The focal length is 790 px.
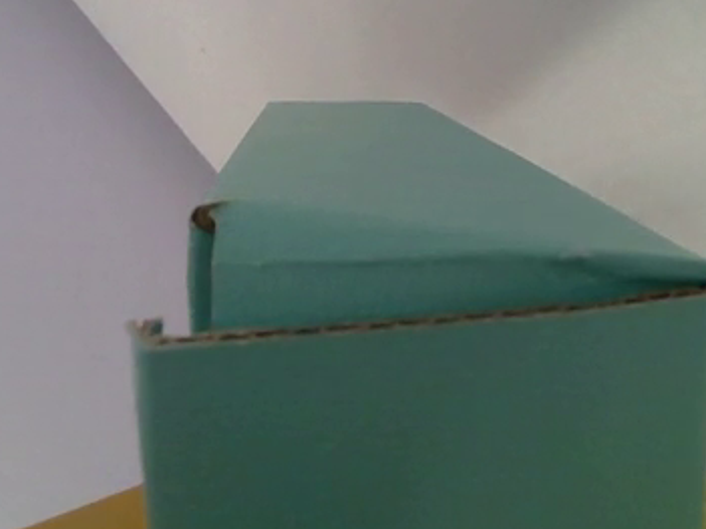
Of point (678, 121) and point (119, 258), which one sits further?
point (119, 258)

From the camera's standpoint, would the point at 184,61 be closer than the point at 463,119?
No

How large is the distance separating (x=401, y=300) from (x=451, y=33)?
0.212 m

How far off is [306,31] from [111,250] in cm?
46.9

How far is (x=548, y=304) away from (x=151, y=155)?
29.68 inches

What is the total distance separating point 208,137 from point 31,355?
0.250m

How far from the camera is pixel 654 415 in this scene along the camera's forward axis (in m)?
0.056

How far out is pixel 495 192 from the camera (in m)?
0.075

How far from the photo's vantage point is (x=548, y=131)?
0.245 m

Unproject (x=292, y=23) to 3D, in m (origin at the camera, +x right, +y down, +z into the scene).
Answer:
(-0.027, -0.110, 0.355)

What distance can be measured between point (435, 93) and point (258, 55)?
0.541ft

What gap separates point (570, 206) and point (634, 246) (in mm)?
14

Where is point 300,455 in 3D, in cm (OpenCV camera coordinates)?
(-0.3, 1.3, 5.4)

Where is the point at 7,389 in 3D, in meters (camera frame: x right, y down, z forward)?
(-0.297, 0.106, 0.730)

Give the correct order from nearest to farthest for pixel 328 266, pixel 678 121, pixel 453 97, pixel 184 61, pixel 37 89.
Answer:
pixel 328 266 → pixel 678 121 → pixel 453 97 → pixel 184 61 → pixel 37 89

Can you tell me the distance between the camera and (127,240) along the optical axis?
2.511 ft

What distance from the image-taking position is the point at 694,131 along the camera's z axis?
0.622 ft

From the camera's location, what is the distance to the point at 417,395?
54mm

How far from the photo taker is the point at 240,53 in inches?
17.65

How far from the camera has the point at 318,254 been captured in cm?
5.4

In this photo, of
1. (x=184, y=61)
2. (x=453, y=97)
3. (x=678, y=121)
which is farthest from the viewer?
(x=184, y=61)

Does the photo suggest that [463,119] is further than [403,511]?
Yes

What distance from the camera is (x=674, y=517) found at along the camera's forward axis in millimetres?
59
